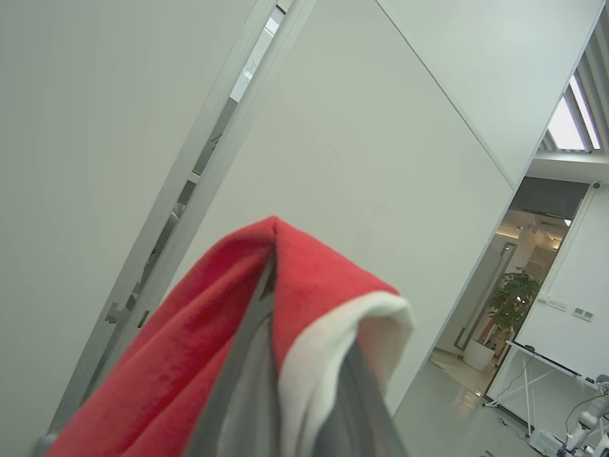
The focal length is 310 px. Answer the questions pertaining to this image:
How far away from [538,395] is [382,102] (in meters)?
3.487

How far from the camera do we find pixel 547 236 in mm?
3796

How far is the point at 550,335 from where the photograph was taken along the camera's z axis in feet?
9.980

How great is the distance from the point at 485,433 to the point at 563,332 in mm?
1298

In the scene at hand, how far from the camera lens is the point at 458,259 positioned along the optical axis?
109.1 centimetres

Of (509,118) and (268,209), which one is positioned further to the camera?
(509,118)

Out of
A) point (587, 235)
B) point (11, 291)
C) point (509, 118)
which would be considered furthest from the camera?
point (587, 235)

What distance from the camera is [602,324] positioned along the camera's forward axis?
2.804 m

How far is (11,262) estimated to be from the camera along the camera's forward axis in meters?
0.420

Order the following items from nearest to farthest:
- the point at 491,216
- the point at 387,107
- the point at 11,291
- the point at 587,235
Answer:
the point at 11,291
the point at 387,107
the point at 491,216
the point at 587,235

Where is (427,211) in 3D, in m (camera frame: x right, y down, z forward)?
(0.358, -0.050, 0.926)

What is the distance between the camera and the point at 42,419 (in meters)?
0.495

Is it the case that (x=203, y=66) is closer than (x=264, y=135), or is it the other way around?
(x=203, y=66)

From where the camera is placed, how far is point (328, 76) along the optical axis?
62.9cm

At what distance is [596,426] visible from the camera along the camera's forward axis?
1.619 meters

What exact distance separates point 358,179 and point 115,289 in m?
0.555

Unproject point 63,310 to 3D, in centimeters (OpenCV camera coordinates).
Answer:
(-39.5, 13.5, 47.6)

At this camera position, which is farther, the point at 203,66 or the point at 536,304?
the point at 536,304

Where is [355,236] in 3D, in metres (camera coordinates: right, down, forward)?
(0.127, 0.021, 0.790)

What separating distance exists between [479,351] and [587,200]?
6.853 feet

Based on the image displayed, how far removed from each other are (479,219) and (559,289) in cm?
287.3

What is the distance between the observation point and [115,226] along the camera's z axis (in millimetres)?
488

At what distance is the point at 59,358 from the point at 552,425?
3.770 m
